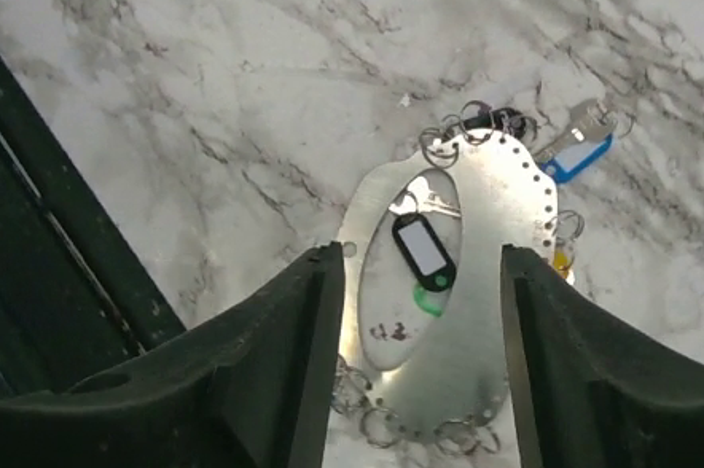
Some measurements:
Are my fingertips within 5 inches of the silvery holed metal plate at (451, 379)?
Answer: no
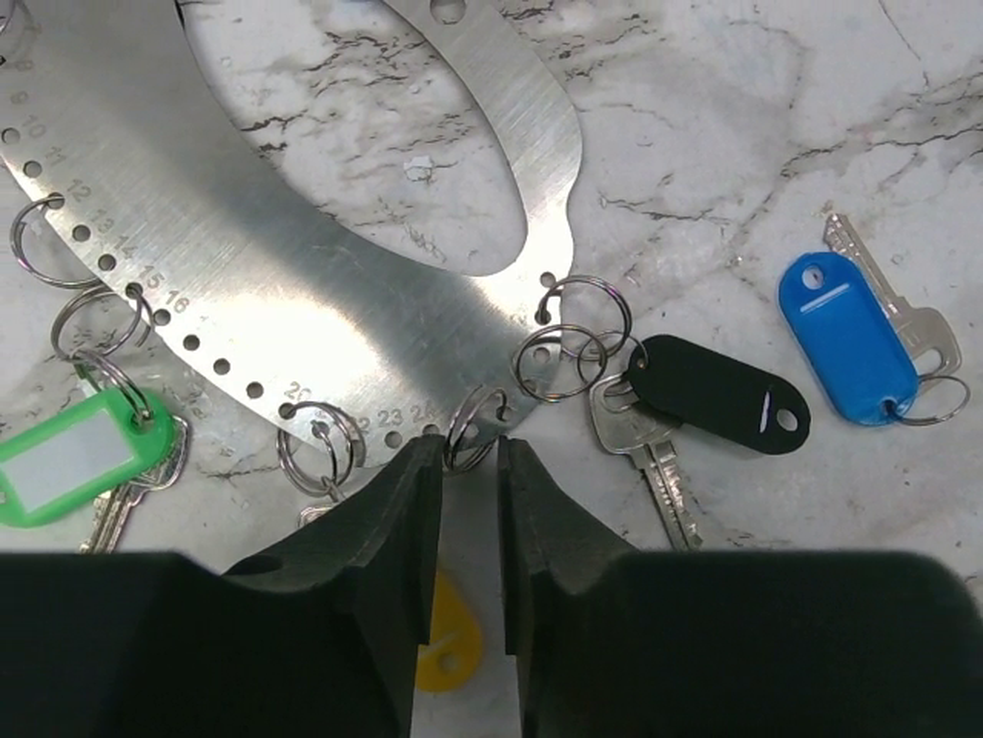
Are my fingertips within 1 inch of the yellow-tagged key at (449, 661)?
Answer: no
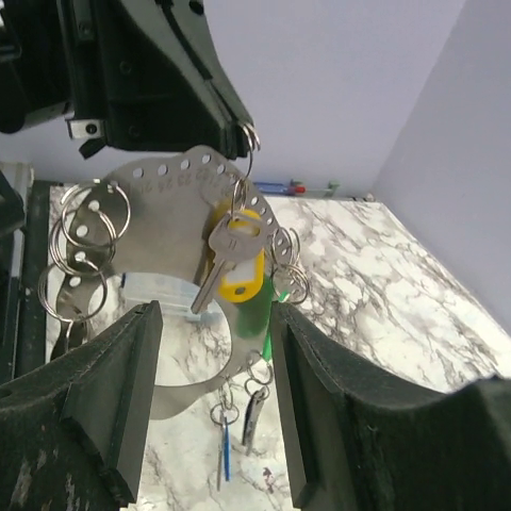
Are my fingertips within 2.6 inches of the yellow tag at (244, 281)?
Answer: yes
